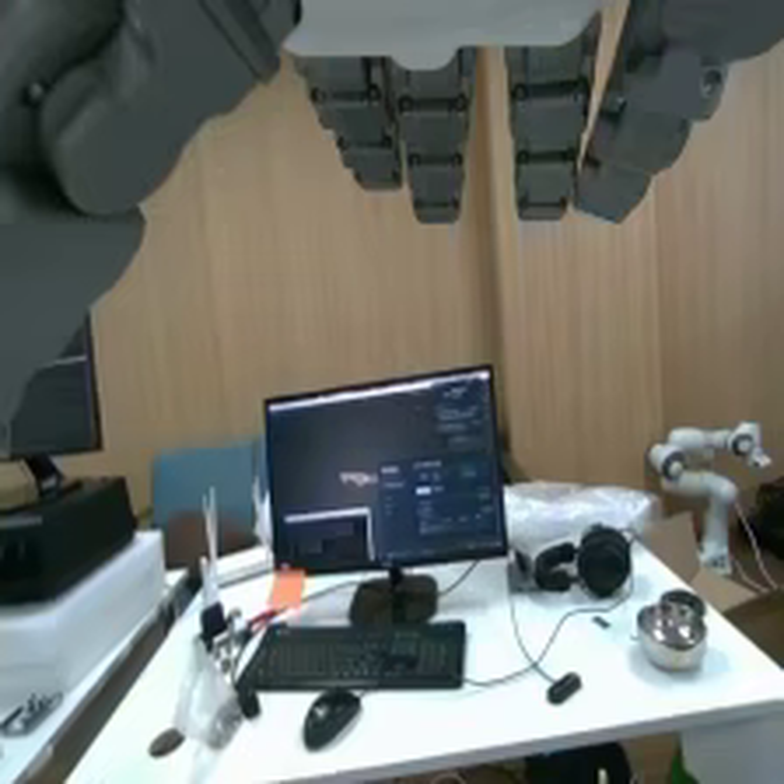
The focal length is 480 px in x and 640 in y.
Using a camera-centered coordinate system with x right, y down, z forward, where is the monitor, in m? (-0.008, 0.153, 1.110)
